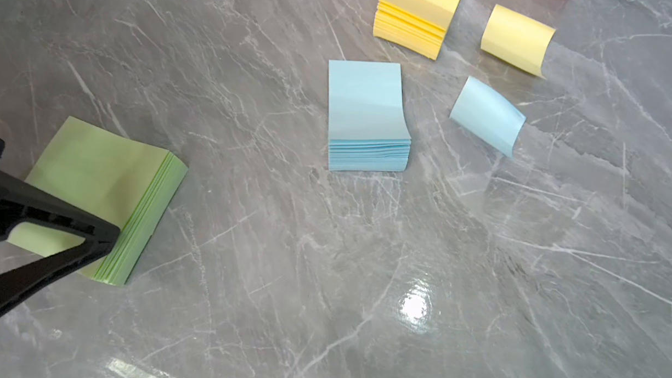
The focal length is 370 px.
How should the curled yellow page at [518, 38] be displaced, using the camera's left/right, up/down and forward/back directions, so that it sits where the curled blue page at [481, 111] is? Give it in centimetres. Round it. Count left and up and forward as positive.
+4, -6, -2
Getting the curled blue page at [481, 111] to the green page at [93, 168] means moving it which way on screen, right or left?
left
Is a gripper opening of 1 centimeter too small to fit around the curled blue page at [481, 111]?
yep
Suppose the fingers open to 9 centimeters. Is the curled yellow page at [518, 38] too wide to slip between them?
nope
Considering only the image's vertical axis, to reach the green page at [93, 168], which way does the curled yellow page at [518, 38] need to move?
down
